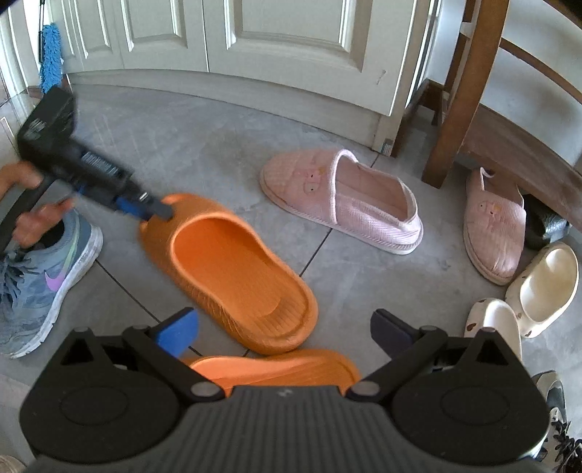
[request] distance camera pixel (188, 34)
[reply] 43.1 cm or so.
[request] How long would a straight line from pixel (504, 106) to pixel (356, 299) be?
[reply] Close to 70.4 cm.
[request] Along the viewing direction, how far away is pixel (434, 256)?
[reply] Depth: 32.9 cm.
[request] Quick one: depth of pixel (267, 142)?
[reply] Pixel (267, 142) sits about 46.4 cm away.
